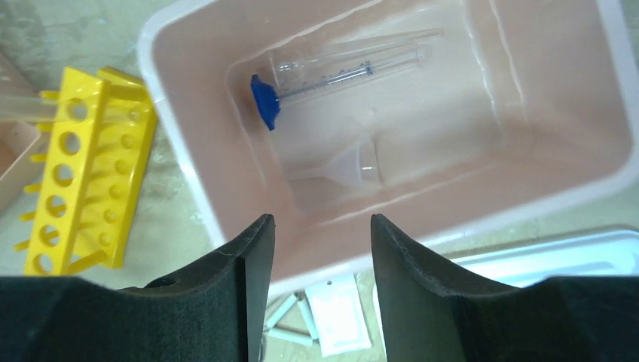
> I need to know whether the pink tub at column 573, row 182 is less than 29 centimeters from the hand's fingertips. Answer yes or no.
yes
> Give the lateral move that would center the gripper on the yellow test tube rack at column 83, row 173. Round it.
22 centimeters left
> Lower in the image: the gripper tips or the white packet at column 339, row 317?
the white packet at column 339, row 317
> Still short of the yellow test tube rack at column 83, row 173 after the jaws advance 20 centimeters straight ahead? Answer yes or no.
no
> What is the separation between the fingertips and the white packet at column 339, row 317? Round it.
28 centimeters
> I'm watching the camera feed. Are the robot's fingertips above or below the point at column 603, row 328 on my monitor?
above
